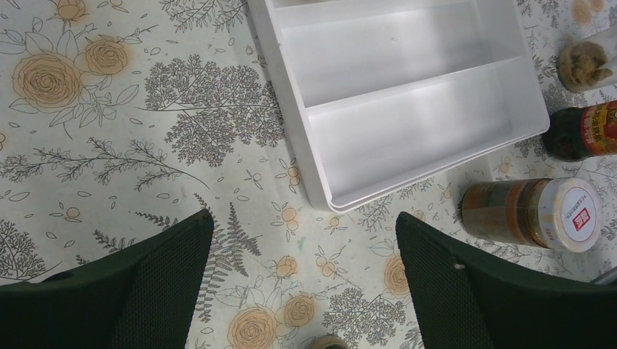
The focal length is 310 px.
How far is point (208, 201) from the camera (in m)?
0.246
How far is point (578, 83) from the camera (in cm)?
39.3
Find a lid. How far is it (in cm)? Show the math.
Pixel: (568, 205)
Endpoints: (569, 178), (569, 250)
Size in the image = 250 − 178 = 72 px
Actual size ≈ 5.7 cm
Distance from the camera = focal length × actual size / size in the image = 310 × 5.7 / 72 = 24.5 cm
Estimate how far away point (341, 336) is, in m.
0.277
